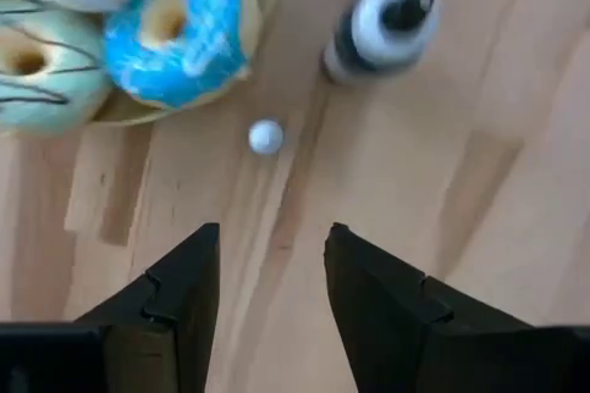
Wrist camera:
Query: In this image, how far are the gripper's fingertips from the donuts located at [93, 27]?
[A] 105 mm
[B] 169 mm
Result: [B] 169 mm
Query: Q: in the gripper frame, how should the end effector translate to align with the small bottle located at [382, 29]?
[A] 38 mm left; 57 mm up
[B] 38 mm right; 57 mm up
[C] 38 mm right; 57 mm down
[D] 38 mm left; 57 mm down
Result: [B] 38 mm right; 57 mm up
Query: how far forward must the claw go to be level with the small bottle located at [382, 29]
[A] 23 mm
[B] 49 mm
[C] 105 mm
Result: [B] 49 mm
